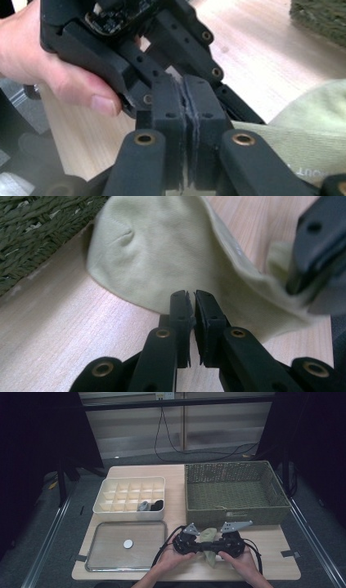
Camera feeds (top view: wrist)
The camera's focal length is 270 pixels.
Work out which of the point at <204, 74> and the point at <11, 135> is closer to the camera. the point at <204, 74>
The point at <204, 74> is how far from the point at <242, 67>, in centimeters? 5.7 cm
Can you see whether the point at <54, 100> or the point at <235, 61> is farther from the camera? the point at <54, 100>
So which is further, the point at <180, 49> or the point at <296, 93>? the point at <296, 93>
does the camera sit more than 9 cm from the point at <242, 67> yes
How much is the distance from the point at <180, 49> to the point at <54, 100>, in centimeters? 15.0 cm
